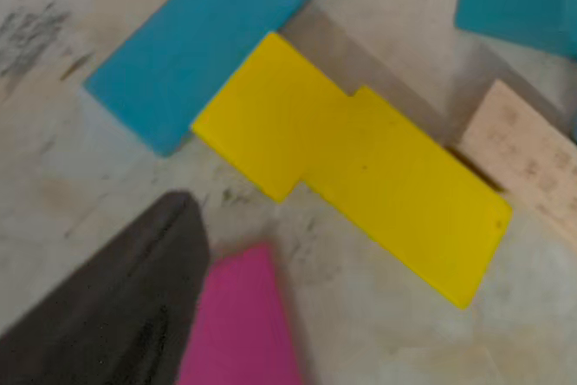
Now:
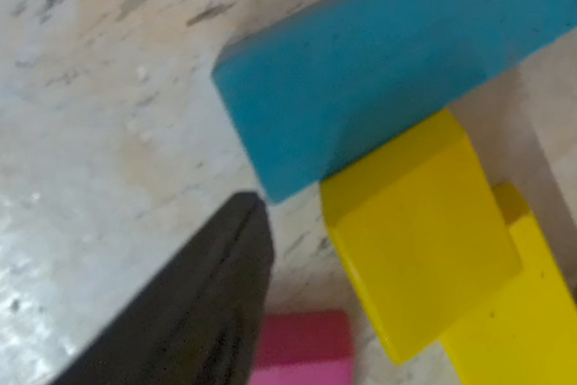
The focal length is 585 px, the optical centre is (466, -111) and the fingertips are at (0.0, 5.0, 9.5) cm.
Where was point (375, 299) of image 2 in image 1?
[247, 162]
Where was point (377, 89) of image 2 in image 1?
[212, 46]
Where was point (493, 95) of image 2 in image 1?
[314, 31]
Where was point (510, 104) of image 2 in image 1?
[334, 35]
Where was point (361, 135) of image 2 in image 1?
[212, 79]
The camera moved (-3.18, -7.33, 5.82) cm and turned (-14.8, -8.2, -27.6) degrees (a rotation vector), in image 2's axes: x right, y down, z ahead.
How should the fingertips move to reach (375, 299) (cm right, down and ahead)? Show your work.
In image 1: (247, 162)
Lens distortion: small
Corrected for the turn = (247, 162) rotated by (14.8, 8.2, 27.6) degrees = (289, -106)
Shift in y = -106 - 299 = -405 px
Pixels from centre = -106 - (-111) = 5 px
Depth = (focal length * move down - pixels from centre * move ahead) / shift = (585 * (-7.33) - 5 * 5.82) / (-405) = (-4288.05 - 29.1) / (-405) = -4317.15 / (-405) = 10.7 cm
Right of the camera: about -1.7 cm
Down from the camera: about 7.0 cm
Offset = (right, down, depth) - fingertips = (-1.7, 7.0, 10.7) - (0.0, 5.0, 9.5) = (-1.7, 2.0, 1.2) cm
Would the fingertips close on that exact spot? no
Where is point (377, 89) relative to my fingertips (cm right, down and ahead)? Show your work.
In image 1: (212, 46)
Lens distortion: small
Corrected for the turn = (212, 46) rotated by (14.8, 8.2, 27.6) degrees = (300, -214)
Shift in y = -214 - 89 = -303 px
Pixels from centre = -214 - (-111) = -103 px
Depth = (focal length * move down - pixels from centre * move ahead) / shift = (585 * (-7.33) - (-103) * 5.82) / (-303) = (-4288.05 - (-599.46)) / (-303) = -3688.59 / (-303) = 12.2 cm
Right of the camera: about -1.9 cm
Down from the camera: about 3.9 cm
Offset = (right, down, depth) - fingertips = (-1.9, 3.9, 12.2) - (0.0, 5.0, 9.5) = (-1.9, -1.1, 2.7) cm
Would the fingertips close on that exact spot? no
